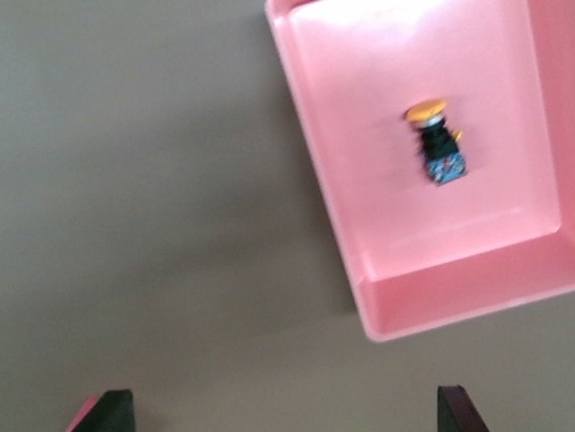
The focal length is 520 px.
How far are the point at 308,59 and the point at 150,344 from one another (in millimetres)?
369

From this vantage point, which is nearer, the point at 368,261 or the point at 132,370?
the point at 368,261

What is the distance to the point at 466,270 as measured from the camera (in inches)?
20.92

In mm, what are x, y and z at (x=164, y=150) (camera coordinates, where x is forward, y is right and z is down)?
(531, -125, -66)

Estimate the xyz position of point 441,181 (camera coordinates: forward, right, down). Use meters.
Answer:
(0.497, 0.152, -0.034)

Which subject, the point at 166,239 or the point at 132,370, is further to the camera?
the point at 132,370

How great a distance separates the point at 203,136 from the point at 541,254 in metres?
0.365

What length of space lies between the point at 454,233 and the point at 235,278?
0.245 m

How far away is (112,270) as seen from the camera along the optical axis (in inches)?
22.85

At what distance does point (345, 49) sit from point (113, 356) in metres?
0.436

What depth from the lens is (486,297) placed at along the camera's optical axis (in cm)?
48.3

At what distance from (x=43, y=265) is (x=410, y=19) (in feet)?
1.529

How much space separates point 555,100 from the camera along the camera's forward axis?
0.469m

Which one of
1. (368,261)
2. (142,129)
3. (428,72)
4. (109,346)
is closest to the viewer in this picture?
(428,72)

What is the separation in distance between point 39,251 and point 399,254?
0.393 metres

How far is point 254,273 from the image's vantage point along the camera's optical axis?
1.882ft

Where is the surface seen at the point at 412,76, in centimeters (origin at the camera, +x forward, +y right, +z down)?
(49.4, 12.2, -13.6)

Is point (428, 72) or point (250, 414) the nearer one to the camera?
point (428, 72)

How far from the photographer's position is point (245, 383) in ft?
2.044

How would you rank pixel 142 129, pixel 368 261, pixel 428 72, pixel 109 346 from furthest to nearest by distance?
1. pixel 109 346
2. pixel 368 261
3. pixel 142 129
4. pixel 428 72

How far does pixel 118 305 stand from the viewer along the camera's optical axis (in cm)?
59.4

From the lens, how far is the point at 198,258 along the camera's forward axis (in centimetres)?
57.0

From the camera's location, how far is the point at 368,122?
511mm
